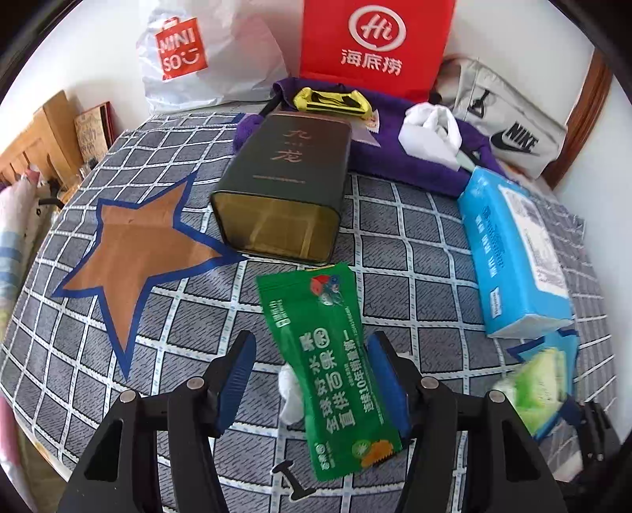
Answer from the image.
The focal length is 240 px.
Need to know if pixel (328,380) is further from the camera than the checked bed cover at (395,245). No
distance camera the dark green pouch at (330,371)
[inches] About 4.7 in
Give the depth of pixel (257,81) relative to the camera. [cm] About 27.7 cm
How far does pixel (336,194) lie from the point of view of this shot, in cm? About 13.2 cm
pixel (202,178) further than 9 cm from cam Yes
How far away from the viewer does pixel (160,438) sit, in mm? About 106 mm
